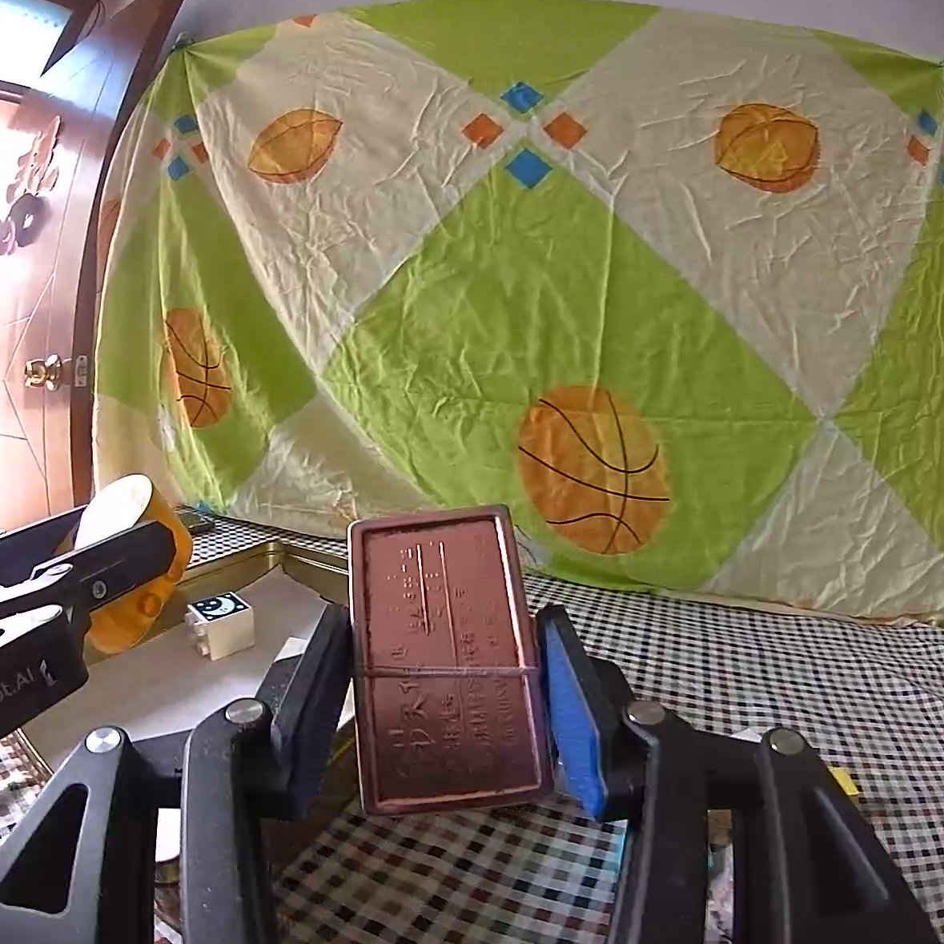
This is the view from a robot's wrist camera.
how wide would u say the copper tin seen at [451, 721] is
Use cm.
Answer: 4.1 centimeters.
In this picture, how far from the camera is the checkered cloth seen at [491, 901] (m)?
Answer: 0.146 meters.
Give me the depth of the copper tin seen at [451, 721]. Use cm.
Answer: 9.6 centimeters.
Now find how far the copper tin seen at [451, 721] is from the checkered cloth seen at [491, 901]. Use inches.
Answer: 5.1 inches.
